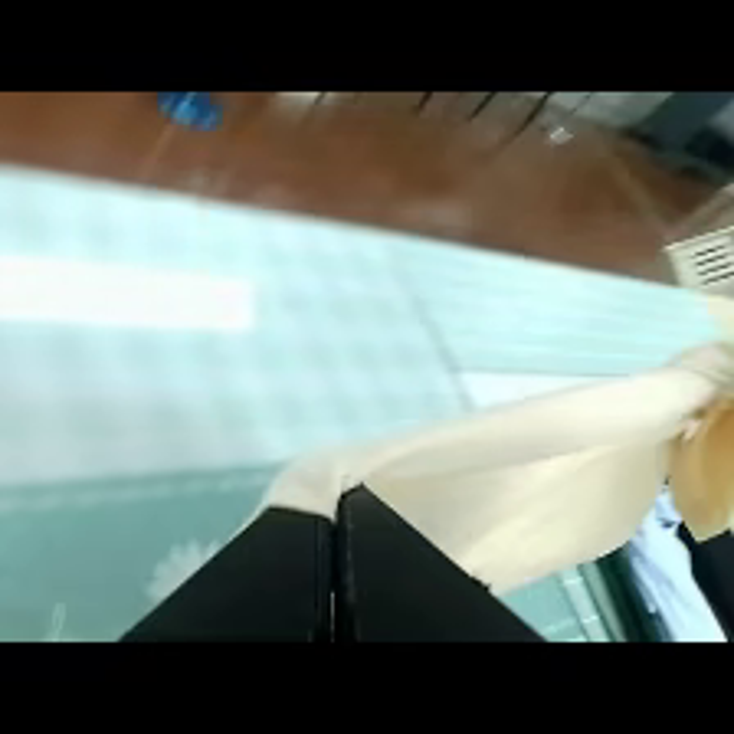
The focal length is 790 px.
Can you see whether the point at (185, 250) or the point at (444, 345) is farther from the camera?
The point at (444, 345).
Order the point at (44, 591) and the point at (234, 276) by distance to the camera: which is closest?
The point at (44, 591).
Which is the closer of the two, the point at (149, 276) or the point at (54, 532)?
The point at (54, 532).
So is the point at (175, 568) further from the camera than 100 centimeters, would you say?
Nope.
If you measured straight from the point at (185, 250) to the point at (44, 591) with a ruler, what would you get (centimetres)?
42.4 centimeters.
